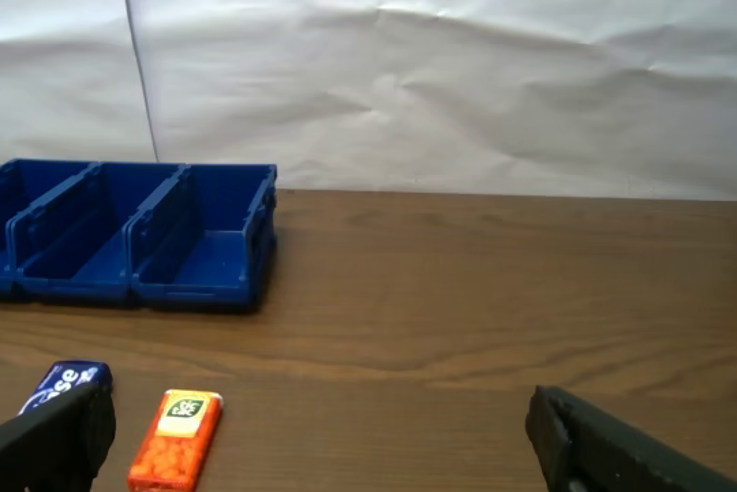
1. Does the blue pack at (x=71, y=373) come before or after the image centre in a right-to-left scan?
after
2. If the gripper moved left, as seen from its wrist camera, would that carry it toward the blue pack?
yes
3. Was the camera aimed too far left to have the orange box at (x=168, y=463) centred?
no
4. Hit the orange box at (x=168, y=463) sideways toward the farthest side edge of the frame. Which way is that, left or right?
right
